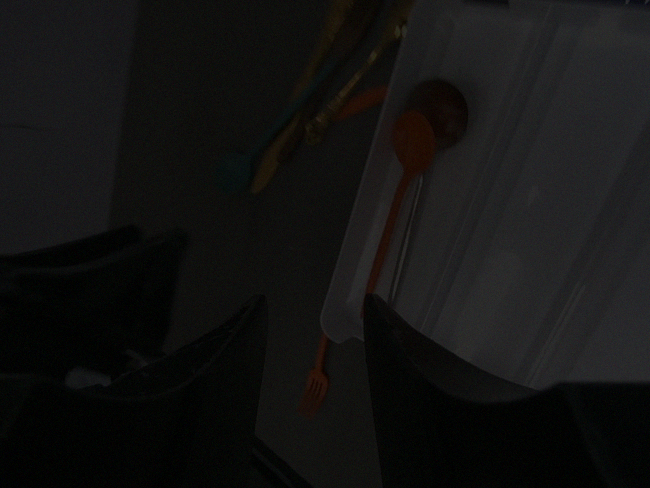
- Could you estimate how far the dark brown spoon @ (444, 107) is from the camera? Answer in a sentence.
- That's 27 cm.
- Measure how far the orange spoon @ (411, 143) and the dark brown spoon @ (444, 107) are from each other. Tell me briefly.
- Straight line: 3 cm.
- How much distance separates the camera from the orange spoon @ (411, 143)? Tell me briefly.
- Around 28 cm.
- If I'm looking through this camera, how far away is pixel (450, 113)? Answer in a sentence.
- It's about 26 cm away.
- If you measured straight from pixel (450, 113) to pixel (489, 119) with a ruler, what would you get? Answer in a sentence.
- The distance is about 3 cm.
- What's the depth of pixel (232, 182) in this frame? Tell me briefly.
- Depth: 41 cm.
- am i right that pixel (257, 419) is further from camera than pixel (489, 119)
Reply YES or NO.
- YES
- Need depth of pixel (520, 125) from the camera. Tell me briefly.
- Somewhere near 26 cm.
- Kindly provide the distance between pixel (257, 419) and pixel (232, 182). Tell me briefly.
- Looks like 26 cm.
